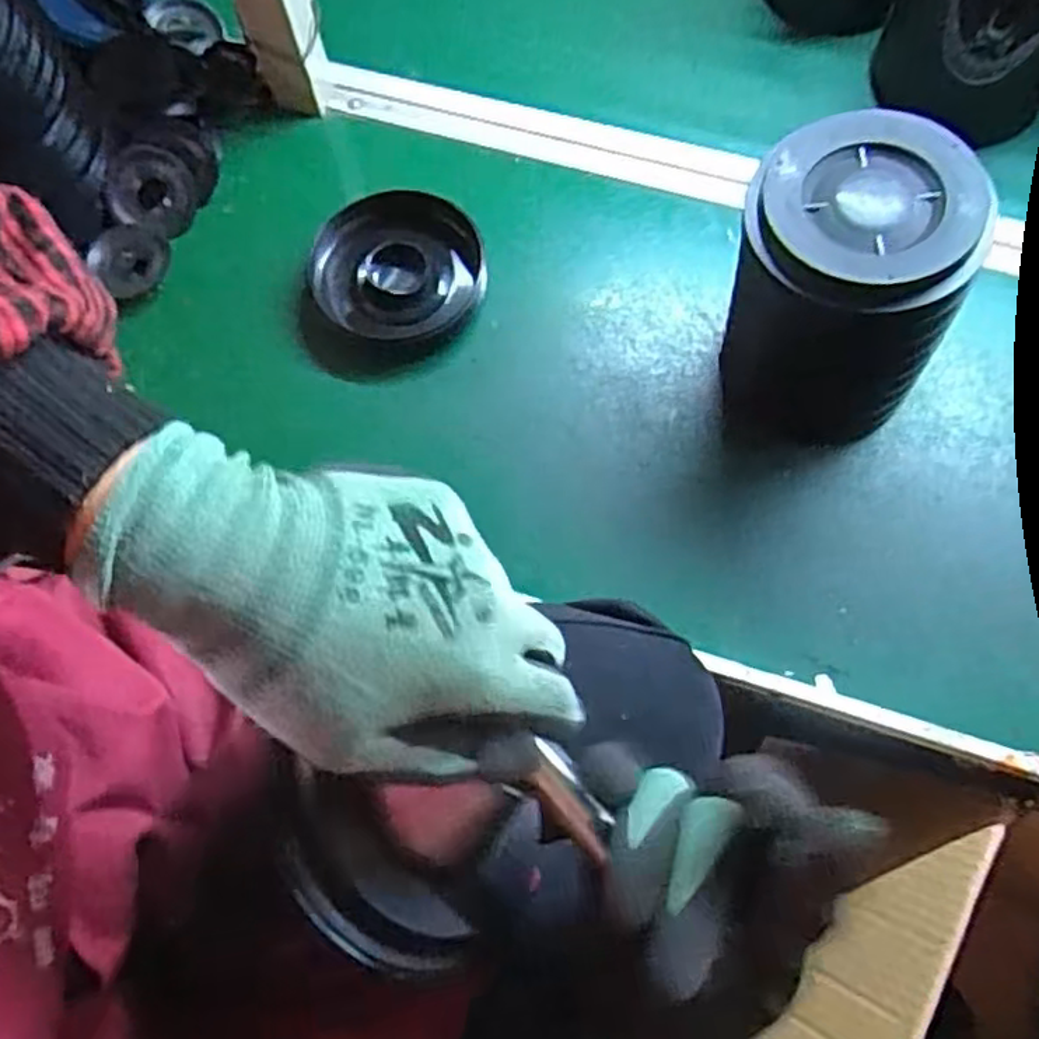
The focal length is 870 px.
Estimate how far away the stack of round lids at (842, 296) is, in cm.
50.9
